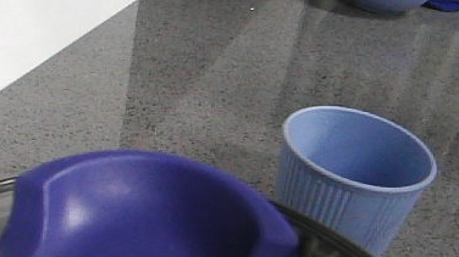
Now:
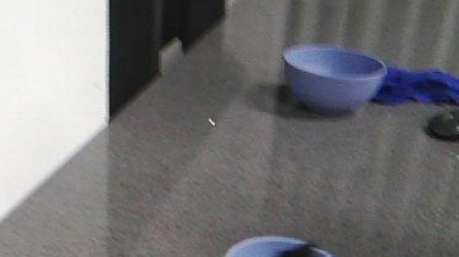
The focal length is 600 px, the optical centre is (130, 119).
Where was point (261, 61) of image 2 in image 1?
out of view
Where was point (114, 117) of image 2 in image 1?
out of view
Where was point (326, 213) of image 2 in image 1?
[373, 108]
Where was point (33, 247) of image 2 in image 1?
[55, 108]
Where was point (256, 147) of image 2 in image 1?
[299, 38]
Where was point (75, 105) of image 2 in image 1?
out of view
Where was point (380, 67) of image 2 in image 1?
out of view
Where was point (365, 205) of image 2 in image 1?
[415, 104]
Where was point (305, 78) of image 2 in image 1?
out of view
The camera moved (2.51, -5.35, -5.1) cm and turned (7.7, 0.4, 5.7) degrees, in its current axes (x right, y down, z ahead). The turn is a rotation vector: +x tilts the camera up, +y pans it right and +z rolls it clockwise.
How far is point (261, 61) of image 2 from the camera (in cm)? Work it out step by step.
Same point in image 1: out of view, so can't triangulate
Depth ≈ 103.3 cm
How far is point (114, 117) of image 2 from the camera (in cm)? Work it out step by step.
Same point in image 1: out of view, so can't triangulate
Depth ≈ 81.0 cm
